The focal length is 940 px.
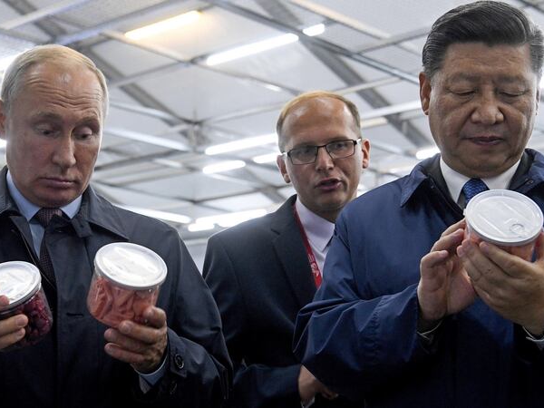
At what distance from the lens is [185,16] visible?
7.45 m

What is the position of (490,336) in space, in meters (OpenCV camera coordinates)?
(0.39, 0.24, 1.70)

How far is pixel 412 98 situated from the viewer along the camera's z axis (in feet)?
30.1

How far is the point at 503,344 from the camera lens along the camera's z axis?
5.53 ft

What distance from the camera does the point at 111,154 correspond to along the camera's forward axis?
11273mm

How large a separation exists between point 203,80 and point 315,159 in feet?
20.5

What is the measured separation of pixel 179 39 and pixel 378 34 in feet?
5.50

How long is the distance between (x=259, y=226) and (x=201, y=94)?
6.69 m

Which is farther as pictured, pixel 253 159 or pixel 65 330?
pixel 253 159

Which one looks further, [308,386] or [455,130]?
[308,386]

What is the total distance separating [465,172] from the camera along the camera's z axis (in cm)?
187

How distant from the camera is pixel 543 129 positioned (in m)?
9.51

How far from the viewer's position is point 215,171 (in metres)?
11.6

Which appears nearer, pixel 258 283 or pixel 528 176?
pixel 528 176

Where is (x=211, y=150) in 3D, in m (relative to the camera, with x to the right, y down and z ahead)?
(-0.65, -0.58, 10.15)

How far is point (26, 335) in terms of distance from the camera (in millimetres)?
1757

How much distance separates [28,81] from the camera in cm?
208

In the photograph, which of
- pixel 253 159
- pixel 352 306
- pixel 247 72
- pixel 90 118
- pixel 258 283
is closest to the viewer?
pixel 352 306

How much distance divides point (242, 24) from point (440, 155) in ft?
19.0

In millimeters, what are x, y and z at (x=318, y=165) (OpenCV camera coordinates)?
(135, -111, 2728)

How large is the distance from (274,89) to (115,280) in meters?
6.99

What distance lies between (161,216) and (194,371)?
1173cm

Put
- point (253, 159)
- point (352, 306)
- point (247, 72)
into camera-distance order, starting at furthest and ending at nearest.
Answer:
point (253, 159)
point (247, 72)
point (352, 306)
